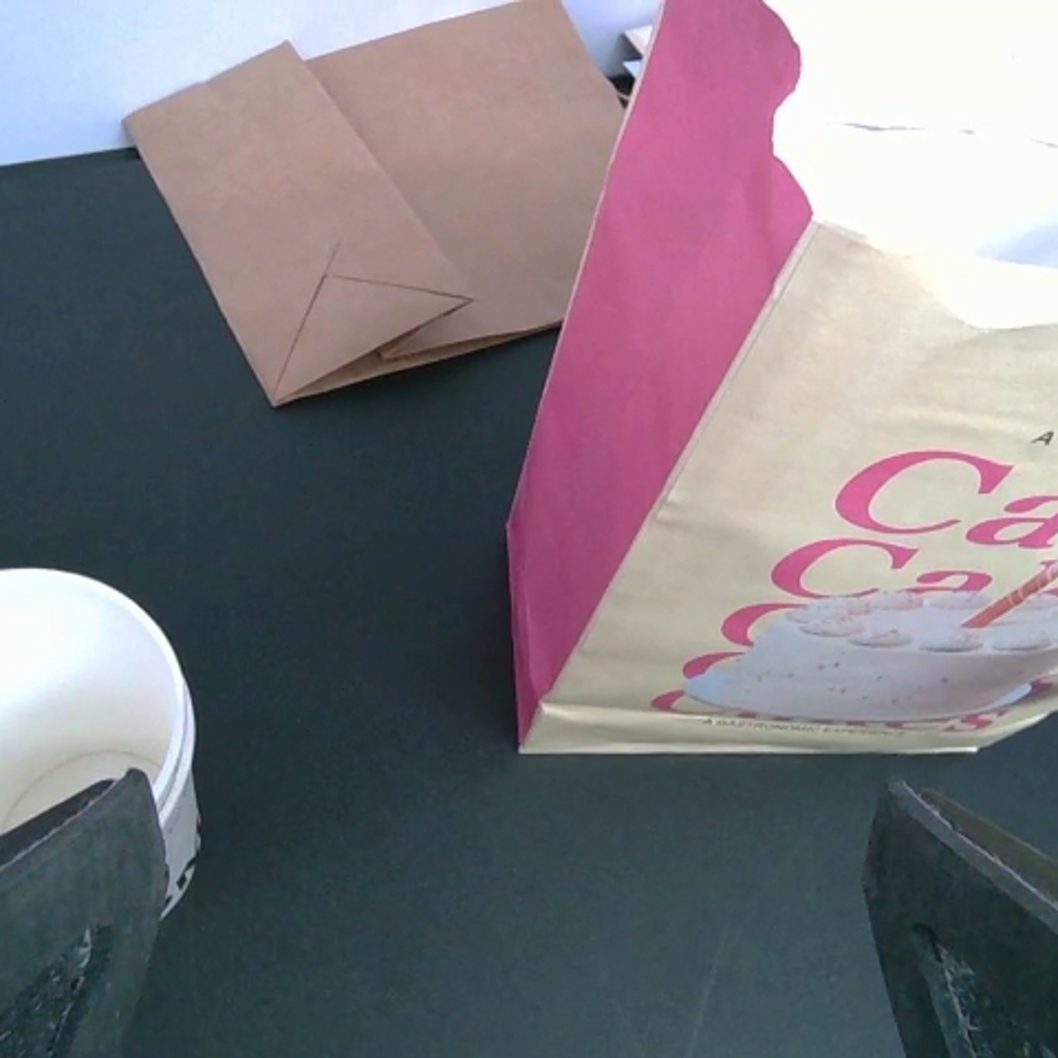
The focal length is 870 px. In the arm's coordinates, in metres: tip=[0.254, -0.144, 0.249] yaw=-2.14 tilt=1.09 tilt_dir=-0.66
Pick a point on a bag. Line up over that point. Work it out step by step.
Bag: at (814, 446)
Going straight down, the gripper lands at: (400, 1050)
Gap right in the picture: about 0.060 m
Gap up in the picture: about 0.084 m
Picture right, in the arm's axes = (cos(yaw), sin(yaw)) = (cos(-2.14), sin(-2.14)) = (-0.539, -0.842)
Picture up, in the arm's axes = (-sin(yaw), cos(yaw)) = (0.842, -0.539)
Move = gap right * picture right + gap up * picture up = 0.060 * (-0.539, -0.842) + 0.084 * (0.842, -0.539) = (0.038, -0.096) m
Target = tip + move = (0.254, -0.144) + (0.038, -0.096) = (0.292, -0.240) m
Distance to move = sqrt(0.038^2 + (-0.096)^2) = 0.103 m
Lined up before moving (within 0.02 m)? 0.103 >= 0.02, so no
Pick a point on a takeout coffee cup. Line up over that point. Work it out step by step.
Takeout coffee cup: at (12, 688)
Going straight down, the gripper lands at: (400, 1050)
Gap right in the picture: about -0.127 m
Gap up in the picture: about 0.082 m
Picture right, in the arm's axes = (cos(yaw), sin(yaw)) = (cos(-2.14), sin(-2.14)) = (-0.539, -0.842)
Picture up, in the arm's axes = (-sin(yaw), cos(yaw)) = (0.842, -0.539)
Move = gap right * picture right + gap up * picture up = -0.127 * (-0.539, -0.842) + 0.082 * (0.842, -0.539) = (0.137, 0.063) m
Target = tip + move = (0.254, -0.144) + (0.137, 0.063) = (0.391, -0.081) m
Distance to move = sqrt(0.137^2 + 0.063^2) = 0.151 m
Lined up before moving (within 0.02 m)? 0.151 >= 0.02, so no
